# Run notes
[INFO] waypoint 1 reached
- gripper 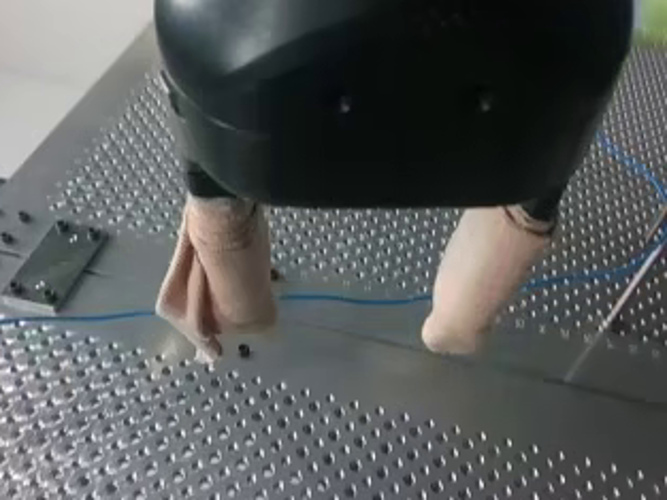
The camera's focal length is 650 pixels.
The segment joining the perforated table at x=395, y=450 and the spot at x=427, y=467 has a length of 2.6 centimetres.
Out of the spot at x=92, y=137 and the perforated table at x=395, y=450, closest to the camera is the perforated table at x=395, y=450.
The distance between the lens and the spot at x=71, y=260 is 56.7 centimetres.
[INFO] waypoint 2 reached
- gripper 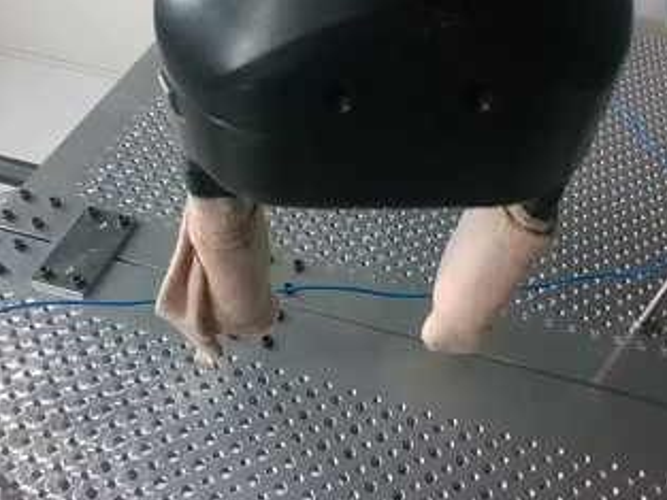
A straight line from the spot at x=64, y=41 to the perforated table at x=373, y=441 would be 188.6 centimetres long.
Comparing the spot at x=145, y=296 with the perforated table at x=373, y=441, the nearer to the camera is the perforated table at x=373, y=441.
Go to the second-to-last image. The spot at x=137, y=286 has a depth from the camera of 56.0 centimetres.
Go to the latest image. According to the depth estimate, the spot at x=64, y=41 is 197.1 centimetres from the camera.
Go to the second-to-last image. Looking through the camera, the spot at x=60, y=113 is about 190.4 centimetres away.
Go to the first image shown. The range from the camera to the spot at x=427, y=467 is 46.8 centimetres.
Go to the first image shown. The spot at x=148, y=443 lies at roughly 45.7 centimetres from the camera.
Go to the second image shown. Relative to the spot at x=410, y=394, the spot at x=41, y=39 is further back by 147.6 centimetres.
